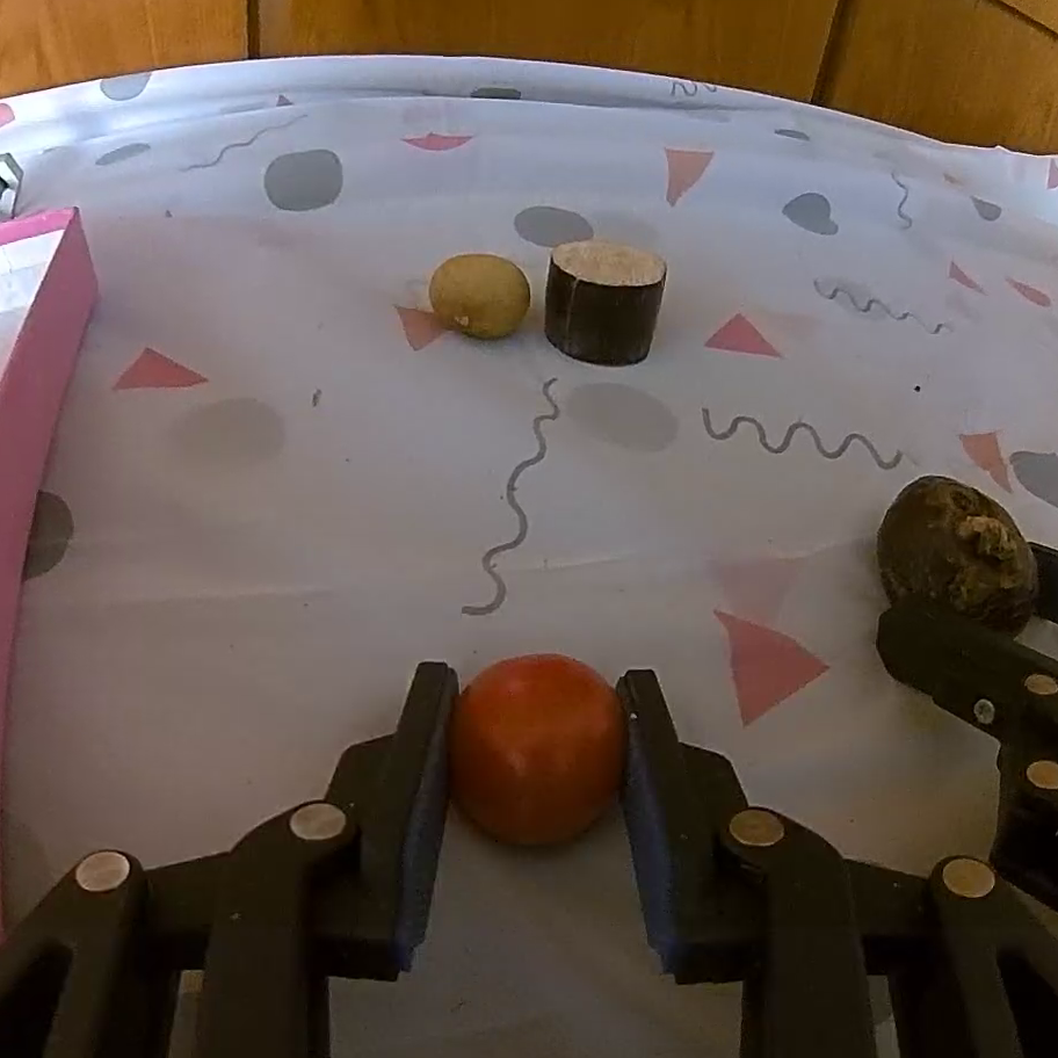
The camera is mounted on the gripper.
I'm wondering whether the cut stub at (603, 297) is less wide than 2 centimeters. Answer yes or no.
No
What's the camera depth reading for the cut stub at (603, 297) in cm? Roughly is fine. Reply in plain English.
Somewhere near 19 centimeters.
